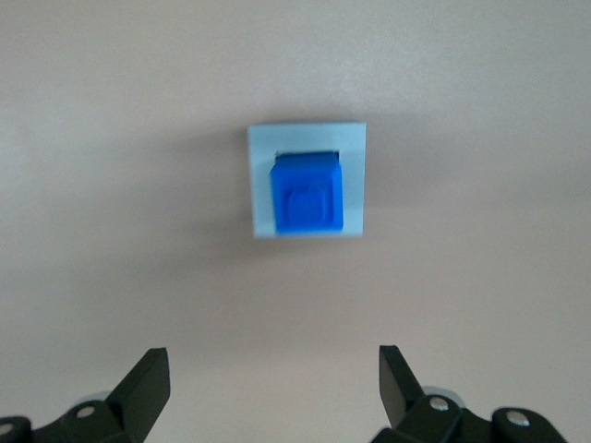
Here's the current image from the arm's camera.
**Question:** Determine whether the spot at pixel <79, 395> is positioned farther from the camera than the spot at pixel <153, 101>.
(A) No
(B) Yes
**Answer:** (B) Yes

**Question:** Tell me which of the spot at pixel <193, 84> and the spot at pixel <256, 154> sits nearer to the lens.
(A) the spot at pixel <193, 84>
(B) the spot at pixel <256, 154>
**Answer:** (B) the spot at pixel <256, 154>

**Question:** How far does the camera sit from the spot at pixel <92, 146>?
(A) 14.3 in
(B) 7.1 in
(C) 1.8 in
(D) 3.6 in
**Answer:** (A) 14.3 in

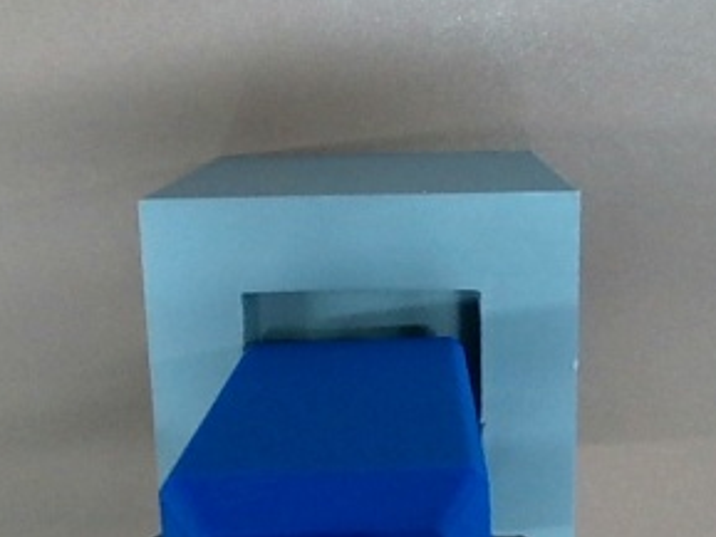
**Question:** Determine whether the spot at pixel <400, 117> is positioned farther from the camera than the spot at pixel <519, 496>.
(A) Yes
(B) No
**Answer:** (A) Yes

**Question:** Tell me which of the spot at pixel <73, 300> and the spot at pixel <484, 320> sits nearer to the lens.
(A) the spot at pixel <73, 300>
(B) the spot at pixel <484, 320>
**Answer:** (B) the spot at pixel <484, 320>

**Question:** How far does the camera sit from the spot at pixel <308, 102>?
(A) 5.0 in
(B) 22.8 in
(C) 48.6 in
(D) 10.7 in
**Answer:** (D) 10.7 in

